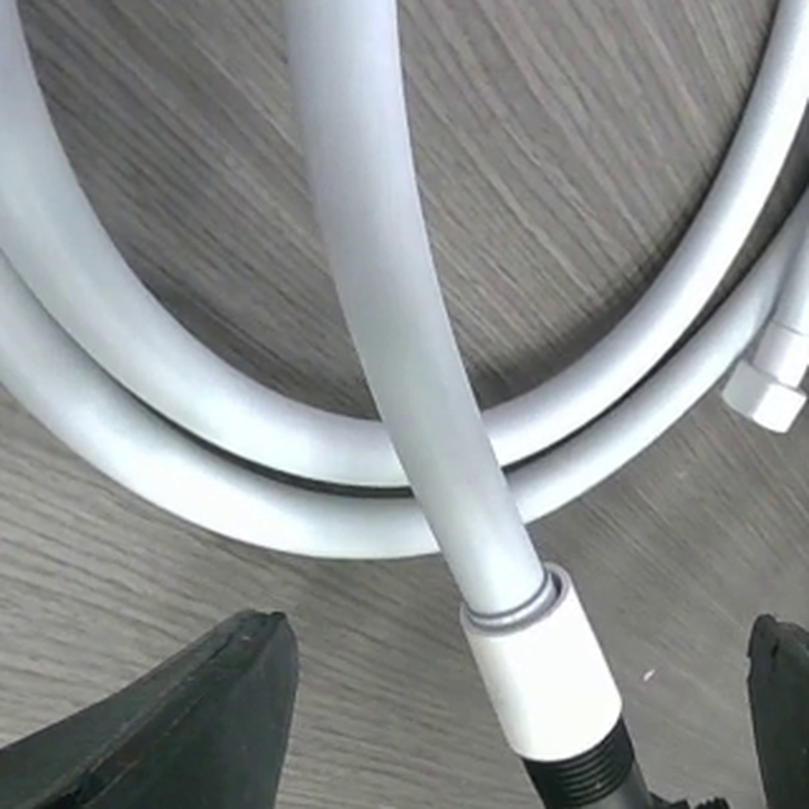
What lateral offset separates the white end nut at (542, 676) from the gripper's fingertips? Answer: Taken left-right from the claw, the white end nut at (542, 676) is located 0.3 cm right.
